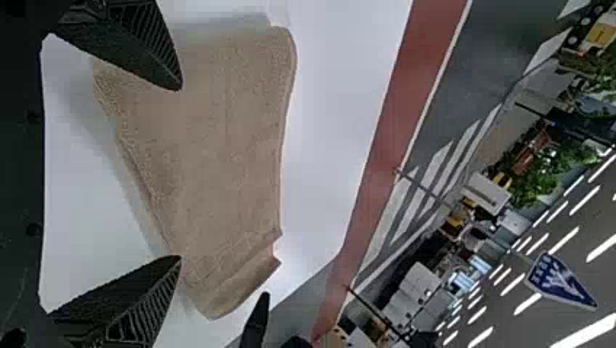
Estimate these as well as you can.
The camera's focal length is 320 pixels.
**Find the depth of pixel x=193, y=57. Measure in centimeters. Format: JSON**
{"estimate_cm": 26.4}

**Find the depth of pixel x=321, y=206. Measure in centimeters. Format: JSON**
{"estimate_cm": 64.3}

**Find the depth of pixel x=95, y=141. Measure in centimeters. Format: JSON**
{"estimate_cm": 26.1}

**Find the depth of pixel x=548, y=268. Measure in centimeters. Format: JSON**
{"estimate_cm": 266.6}

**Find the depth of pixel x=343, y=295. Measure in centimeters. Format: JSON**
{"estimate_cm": 563.0}

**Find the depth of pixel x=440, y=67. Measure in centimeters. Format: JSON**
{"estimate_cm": 294.3}

